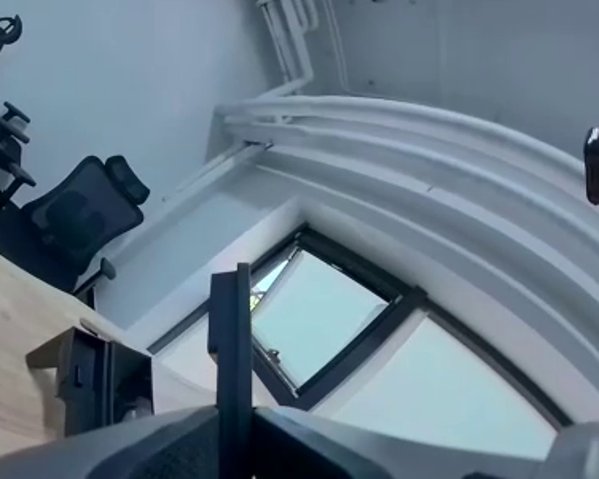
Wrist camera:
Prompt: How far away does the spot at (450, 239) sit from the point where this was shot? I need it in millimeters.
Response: 1155 mm from the camera.

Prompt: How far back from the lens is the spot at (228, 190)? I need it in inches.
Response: That's 77 in.

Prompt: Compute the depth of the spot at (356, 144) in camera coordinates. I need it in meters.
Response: Somewhere near 1.30 m.

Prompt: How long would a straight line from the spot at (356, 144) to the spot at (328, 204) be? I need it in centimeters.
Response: Roughly 37 cm in a straight line.

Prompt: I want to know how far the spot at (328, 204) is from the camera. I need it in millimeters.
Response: Maybe 1500 mm.

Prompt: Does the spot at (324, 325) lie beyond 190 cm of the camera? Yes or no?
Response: no

